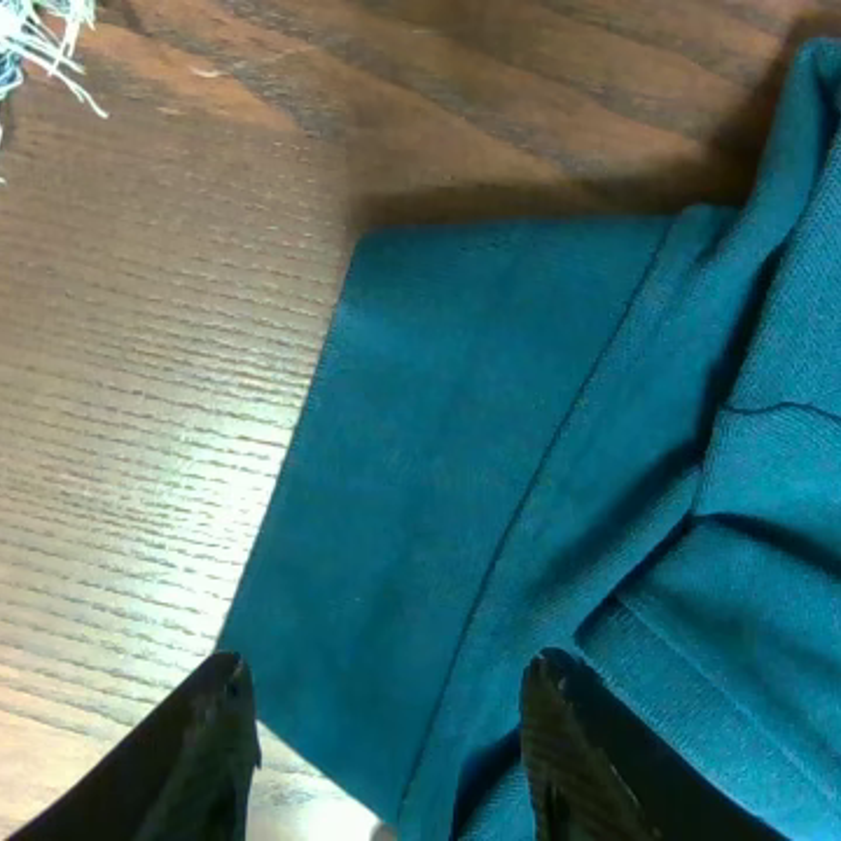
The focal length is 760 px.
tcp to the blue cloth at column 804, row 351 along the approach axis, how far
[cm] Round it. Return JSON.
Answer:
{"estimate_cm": 11}
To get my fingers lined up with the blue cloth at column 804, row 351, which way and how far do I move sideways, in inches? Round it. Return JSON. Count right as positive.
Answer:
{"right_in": 4}
